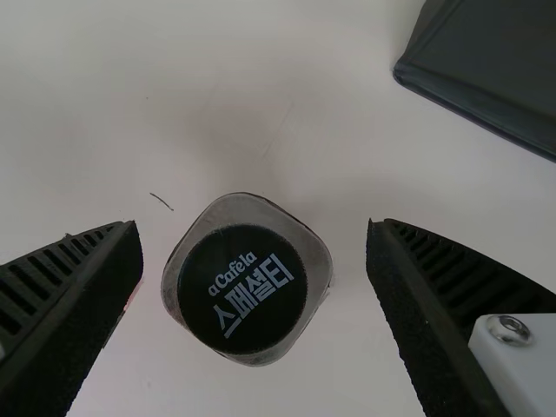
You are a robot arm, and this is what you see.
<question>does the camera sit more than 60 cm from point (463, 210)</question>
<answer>nope</answer>
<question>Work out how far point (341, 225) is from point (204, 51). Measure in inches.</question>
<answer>7.2</answer>
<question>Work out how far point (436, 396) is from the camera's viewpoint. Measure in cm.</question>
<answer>6.9</answer>
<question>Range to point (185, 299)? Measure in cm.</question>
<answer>10.0</answer>
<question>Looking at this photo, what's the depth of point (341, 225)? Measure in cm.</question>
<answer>27.0</answer>
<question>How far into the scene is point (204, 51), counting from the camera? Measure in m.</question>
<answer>0.282</answer>
